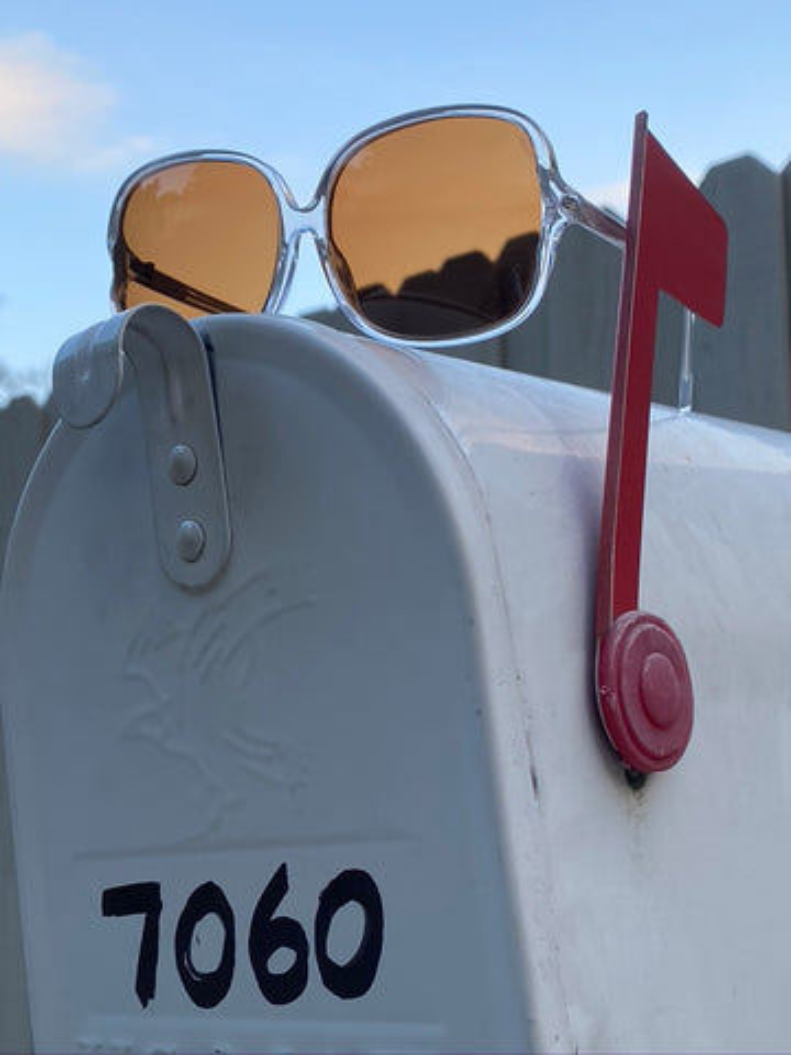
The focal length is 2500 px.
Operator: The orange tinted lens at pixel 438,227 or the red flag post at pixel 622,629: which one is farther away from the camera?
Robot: orange tinted lens
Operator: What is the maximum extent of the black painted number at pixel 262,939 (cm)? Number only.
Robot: 7.9
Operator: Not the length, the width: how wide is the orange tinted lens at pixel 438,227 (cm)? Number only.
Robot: 7.2
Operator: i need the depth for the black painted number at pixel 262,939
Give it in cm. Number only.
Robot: 70.4
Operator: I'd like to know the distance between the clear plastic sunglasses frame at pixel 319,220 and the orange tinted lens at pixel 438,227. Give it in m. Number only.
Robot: 0.045
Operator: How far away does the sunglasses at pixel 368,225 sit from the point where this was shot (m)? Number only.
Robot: 0.827
